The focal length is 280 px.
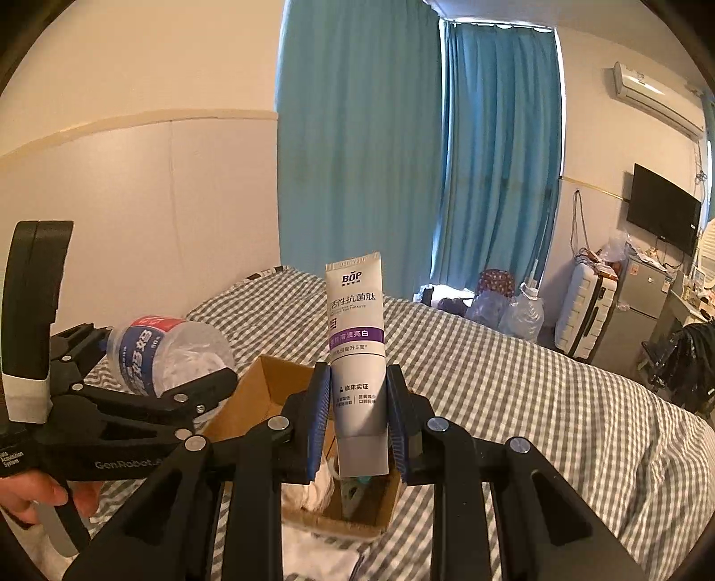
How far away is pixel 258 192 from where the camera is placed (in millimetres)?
704

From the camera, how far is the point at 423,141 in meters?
1.53

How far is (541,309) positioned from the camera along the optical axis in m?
1.37

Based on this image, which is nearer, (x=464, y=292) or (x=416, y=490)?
(x=416, y=490)

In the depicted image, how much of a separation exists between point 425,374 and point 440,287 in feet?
6.44

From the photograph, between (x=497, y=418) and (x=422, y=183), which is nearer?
(x=497, y=418)

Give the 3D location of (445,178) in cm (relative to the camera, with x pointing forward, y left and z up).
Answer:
(196.3, -69.7, 97.1)

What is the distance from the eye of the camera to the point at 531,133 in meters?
1.47

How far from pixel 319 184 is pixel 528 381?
36.43 inches

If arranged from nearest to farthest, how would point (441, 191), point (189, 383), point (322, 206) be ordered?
1. point (189, 383)
2. point (322, 206)
3. point (441, 191)

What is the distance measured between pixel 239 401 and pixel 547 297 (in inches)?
86.49

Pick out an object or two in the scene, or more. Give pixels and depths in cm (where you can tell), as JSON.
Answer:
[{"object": "grey checked cover", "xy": [514, 393], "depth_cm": 40.8}, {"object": "suitcase", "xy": [585, 307], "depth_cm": 126.4}, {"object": "open cardboard box", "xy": [267, 389], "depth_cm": 39.2}, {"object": "wall television", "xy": [663, 209]}]

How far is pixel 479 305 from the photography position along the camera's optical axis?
1833 mm

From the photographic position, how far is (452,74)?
154.5 centimetres

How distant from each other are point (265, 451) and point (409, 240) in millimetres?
1768

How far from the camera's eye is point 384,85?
3.438 feet

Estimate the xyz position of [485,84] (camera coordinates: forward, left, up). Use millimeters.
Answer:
(1467, -993, 1672)

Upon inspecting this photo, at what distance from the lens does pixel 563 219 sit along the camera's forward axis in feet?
5.00
